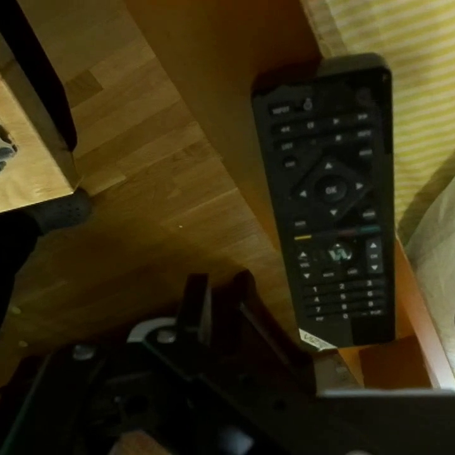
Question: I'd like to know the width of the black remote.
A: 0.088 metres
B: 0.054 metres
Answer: B: 0.054 metres

